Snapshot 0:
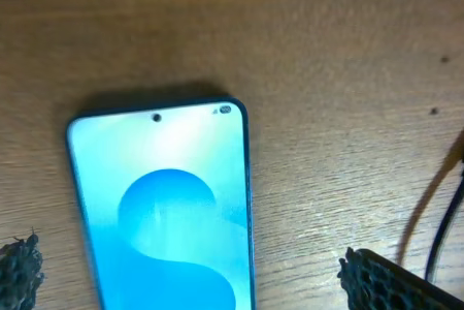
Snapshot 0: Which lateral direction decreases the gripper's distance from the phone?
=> Left
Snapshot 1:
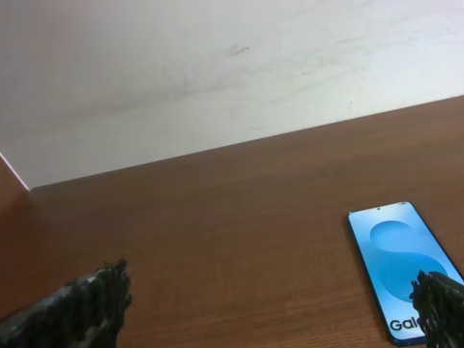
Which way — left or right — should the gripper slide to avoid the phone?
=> Left
